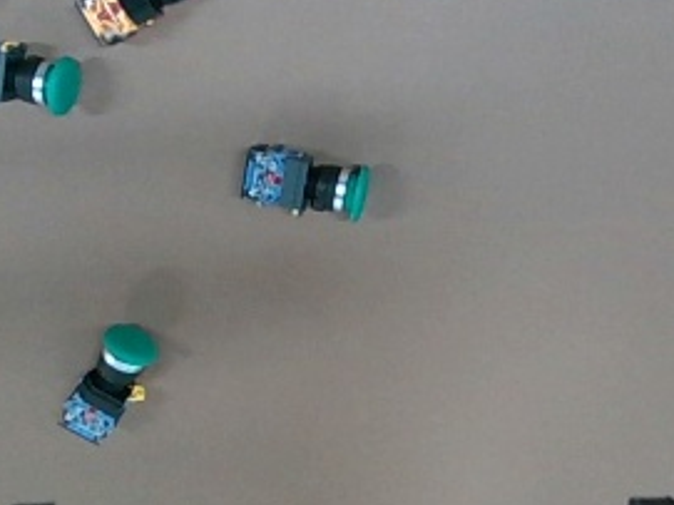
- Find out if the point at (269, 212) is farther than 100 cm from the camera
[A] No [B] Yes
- [A]
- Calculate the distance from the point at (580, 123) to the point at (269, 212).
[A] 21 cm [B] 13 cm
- [A]
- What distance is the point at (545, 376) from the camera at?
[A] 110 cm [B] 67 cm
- [B]
